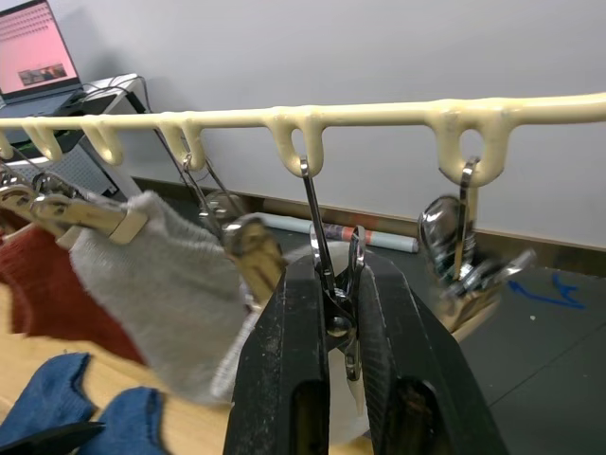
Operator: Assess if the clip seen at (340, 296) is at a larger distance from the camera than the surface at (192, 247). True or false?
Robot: false
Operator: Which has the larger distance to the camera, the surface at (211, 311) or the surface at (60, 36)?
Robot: Probably the surface at (60, 36).
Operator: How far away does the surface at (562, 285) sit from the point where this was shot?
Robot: Roughly 1.055 meters.
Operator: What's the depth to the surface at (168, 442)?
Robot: Around 0.302 meters.
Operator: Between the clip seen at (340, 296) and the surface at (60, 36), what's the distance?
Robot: 1.312 meters
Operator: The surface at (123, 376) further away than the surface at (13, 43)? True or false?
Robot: false
